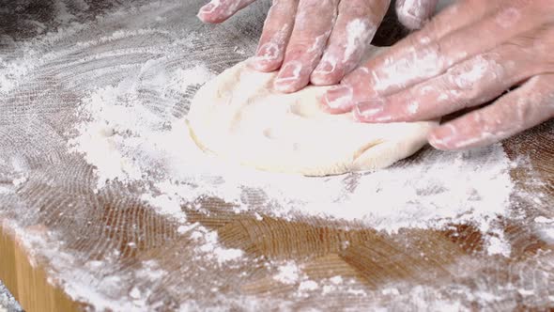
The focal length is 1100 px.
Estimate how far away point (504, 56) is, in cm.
59.6
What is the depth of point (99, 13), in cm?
77.5
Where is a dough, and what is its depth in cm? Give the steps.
Location: (292, 129)
Edges: (191, 108), (420, 148)
Size in the image = √((420 − 191)² + (148 − 108)²) = 232 px
Physical size ≈ 12.8 cm
Distance from the camera = focal length × physical size / size in the image = 1100 × 12.8 / 232 = 60.7 cm
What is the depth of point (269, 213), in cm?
56.2
